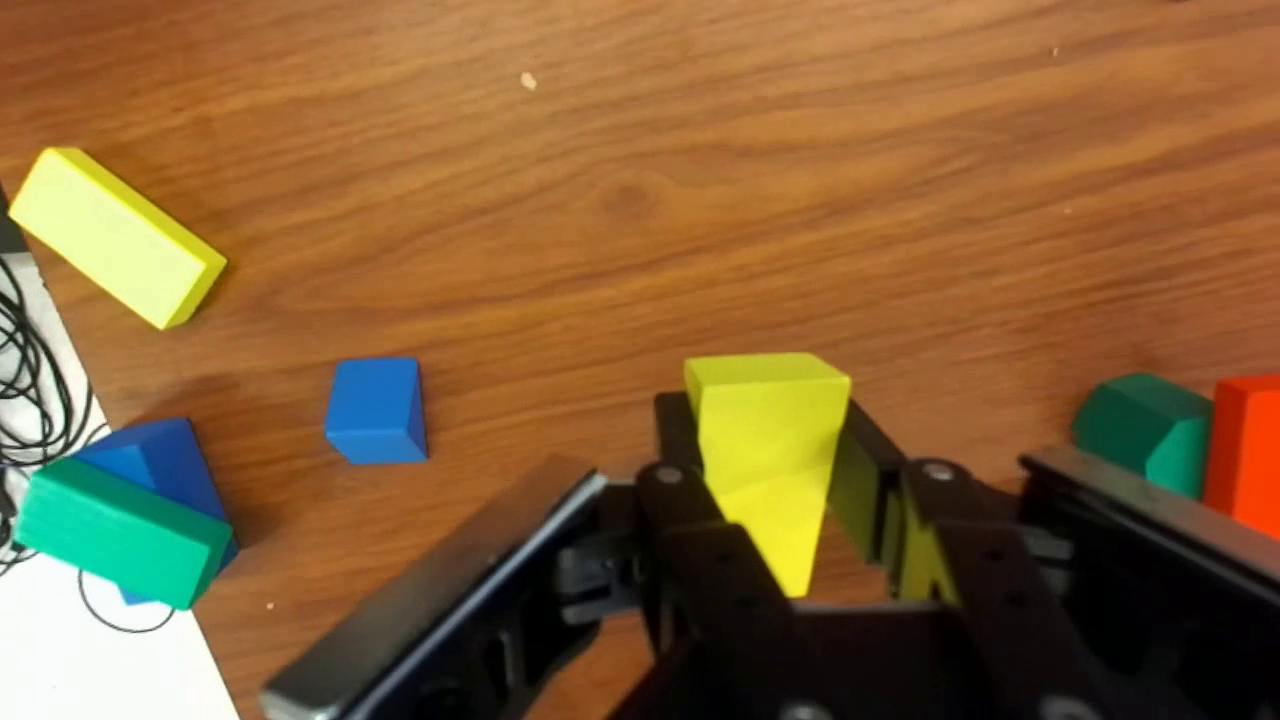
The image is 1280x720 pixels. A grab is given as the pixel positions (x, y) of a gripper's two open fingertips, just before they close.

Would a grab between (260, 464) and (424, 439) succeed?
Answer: No

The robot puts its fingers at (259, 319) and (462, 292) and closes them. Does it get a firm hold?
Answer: No

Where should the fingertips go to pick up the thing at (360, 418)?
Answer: [[313, 416], [454, 415]]

